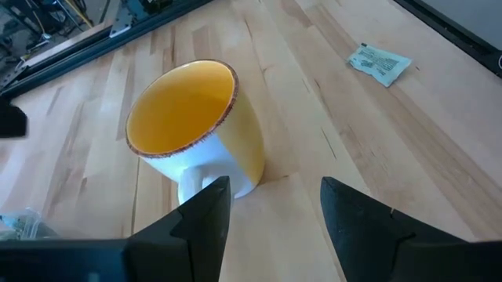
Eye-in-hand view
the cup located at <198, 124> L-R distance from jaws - 6 centimetres to the left
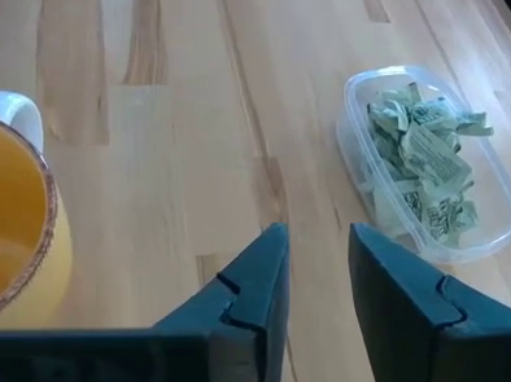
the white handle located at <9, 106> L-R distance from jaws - 13 centimetres to the left
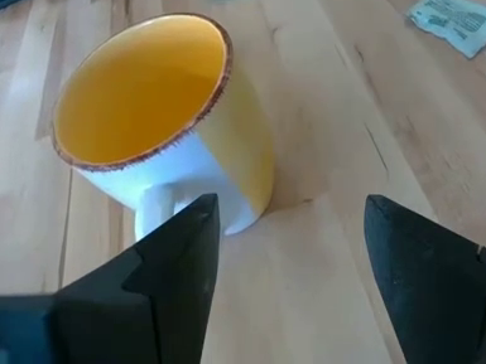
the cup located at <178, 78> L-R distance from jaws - 5 centimetres to the left
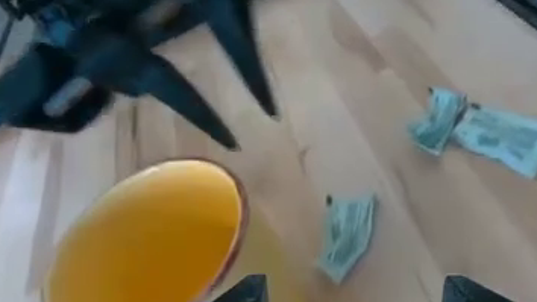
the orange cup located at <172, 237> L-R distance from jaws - 7 centimetres to the left
